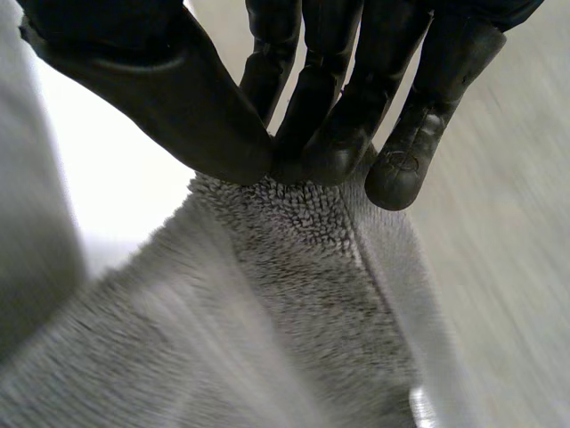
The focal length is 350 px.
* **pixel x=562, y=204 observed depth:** 50.9 centimetres
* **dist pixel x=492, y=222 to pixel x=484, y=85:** 22.0 centimetres
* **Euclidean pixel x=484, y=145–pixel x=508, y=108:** 6.6 centimetres
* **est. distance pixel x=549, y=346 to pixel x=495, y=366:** 7.9 centimetres
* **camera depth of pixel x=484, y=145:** 55.3 centimetres
